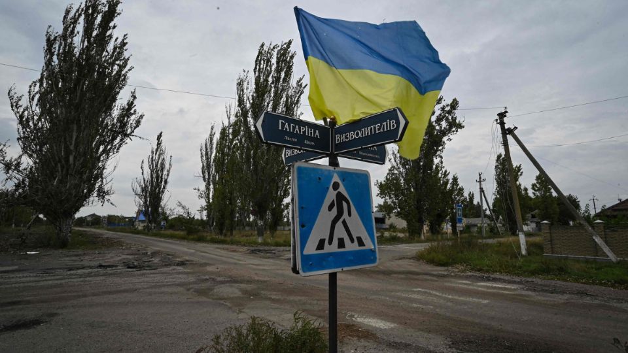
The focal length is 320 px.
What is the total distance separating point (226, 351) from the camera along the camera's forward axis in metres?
3.05

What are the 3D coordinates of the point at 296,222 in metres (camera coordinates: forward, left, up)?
(1.88, 0.11, -0.27)

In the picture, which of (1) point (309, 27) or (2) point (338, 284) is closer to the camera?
(1) point (309, 27)

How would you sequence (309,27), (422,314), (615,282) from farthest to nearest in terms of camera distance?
(615,282), (422,314), (309,27)

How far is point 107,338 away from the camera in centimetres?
407

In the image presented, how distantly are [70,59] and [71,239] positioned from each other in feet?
40.0

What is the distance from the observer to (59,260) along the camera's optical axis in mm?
12070

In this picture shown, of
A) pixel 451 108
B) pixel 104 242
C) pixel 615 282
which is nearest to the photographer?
pixel 615 282

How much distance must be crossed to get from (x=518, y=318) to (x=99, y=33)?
22.5 metres

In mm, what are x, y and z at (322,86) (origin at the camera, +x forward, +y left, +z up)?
(3342, -93, 949)

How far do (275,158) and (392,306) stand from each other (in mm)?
17839

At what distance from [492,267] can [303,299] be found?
8.62 metres

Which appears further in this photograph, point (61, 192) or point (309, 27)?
point (61, 192)

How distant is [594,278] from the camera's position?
9.90 metres

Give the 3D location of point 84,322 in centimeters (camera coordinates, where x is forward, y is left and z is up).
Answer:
(475, 344, -219)

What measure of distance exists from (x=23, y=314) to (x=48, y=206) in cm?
1405

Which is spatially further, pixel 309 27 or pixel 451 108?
pixel 451 108

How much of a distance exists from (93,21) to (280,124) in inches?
840

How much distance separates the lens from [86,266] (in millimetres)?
10609

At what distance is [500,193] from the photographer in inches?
1682

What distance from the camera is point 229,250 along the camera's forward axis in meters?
17.4

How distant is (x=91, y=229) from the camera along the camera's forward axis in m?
65.1

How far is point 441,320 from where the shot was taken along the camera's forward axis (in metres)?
5.11
